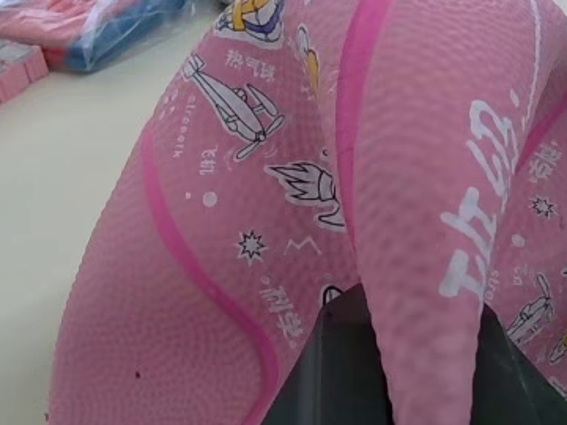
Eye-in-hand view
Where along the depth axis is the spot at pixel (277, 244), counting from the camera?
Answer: Approximately 0.117 m.
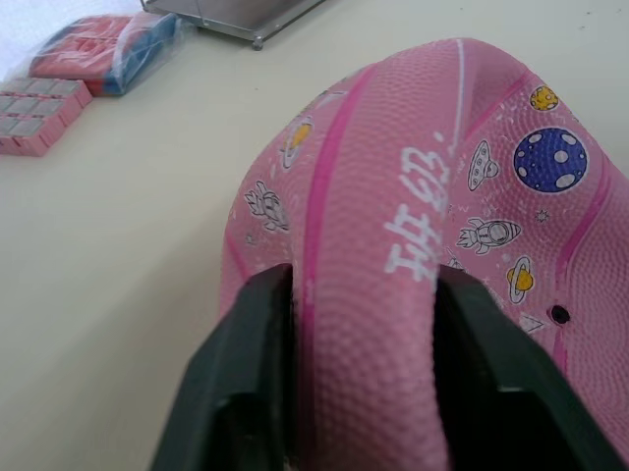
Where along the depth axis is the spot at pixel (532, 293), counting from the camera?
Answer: Approximately 0.138 m.
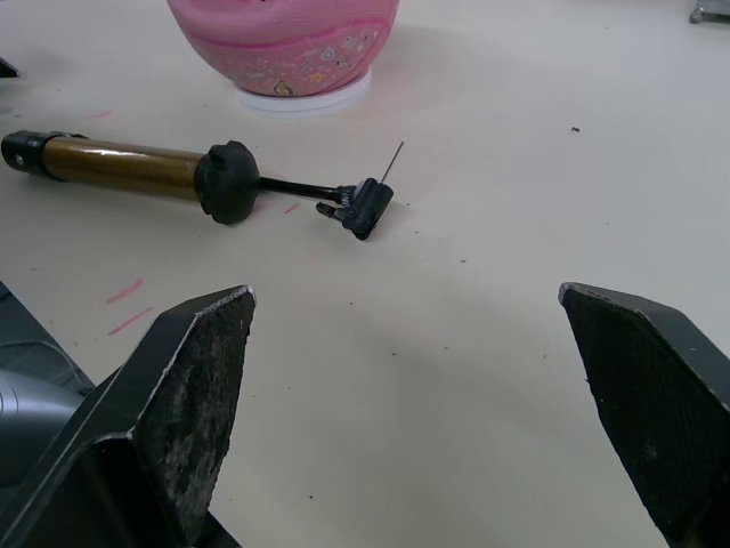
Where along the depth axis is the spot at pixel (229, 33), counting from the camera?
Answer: Approximately 0.283 m.
